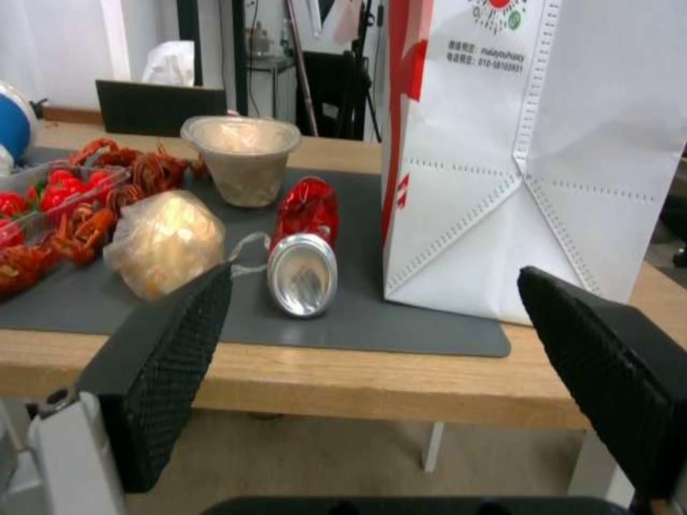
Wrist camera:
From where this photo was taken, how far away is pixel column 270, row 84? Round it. ~186 centimetres
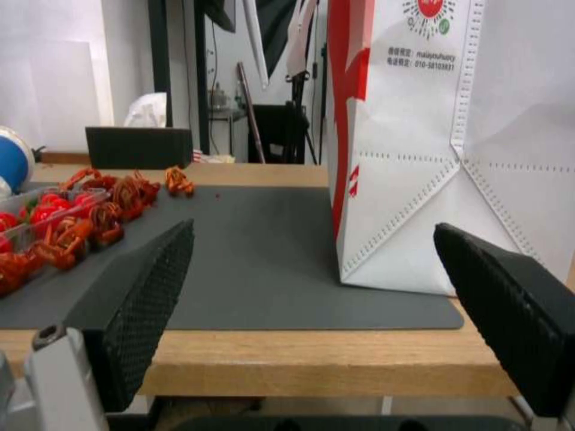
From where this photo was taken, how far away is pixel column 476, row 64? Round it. ~24 centimetres
